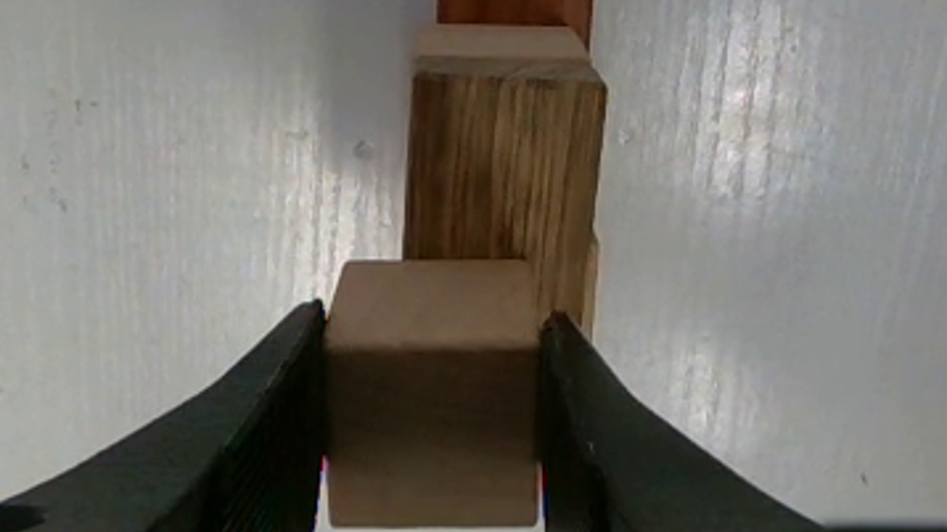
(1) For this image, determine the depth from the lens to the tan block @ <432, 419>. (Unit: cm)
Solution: 14.0
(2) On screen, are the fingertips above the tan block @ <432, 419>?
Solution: yes
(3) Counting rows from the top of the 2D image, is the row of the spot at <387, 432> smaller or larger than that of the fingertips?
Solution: larger
